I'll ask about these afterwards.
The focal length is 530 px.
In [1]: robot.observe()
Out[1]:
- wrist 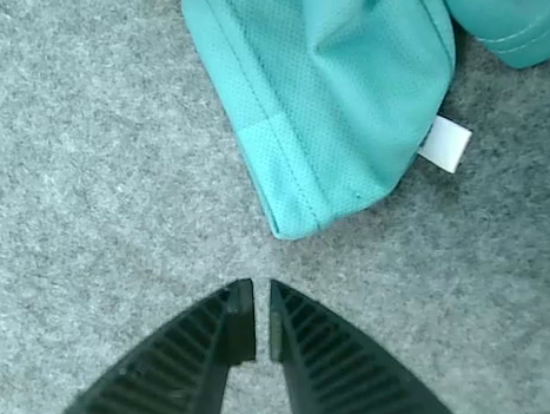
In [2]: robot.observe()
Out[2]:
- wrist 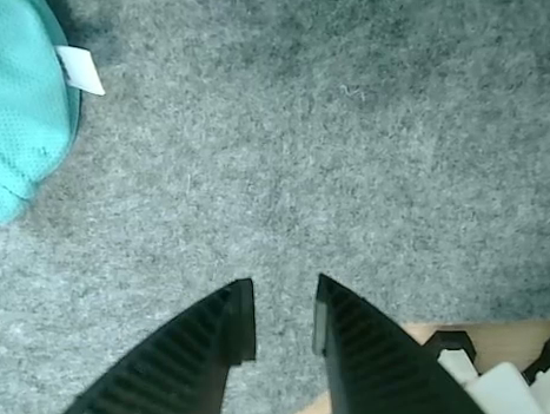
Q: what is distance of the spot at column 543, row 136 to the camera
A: 18.6 cm
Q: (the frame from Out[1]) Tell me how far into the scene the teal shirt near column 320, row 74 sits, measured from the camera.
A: 15.9 cm
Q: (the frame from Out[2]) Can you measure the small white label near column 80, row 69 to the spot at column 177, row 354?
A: 9.3 cm
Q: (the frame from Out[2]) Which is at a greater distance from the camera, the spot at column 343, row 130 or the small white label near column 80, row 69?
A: the spot at column 343, row 130
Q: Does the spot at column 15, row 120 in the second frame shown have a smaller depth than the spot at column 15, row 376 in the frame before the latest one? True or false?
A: true
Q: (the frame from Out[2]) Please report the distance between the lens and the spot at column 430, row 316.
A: 21.7 cm
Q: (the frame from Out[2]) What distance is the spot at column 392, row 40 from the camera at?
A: 16.9 cm
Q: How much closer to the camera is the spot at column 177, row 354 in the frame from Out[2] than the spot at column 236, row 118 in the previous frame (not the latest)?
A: 7.2 cm
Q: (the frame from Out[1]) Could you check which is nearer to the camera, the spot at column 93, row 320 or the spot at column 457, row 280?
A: the spot at column 457, row 280
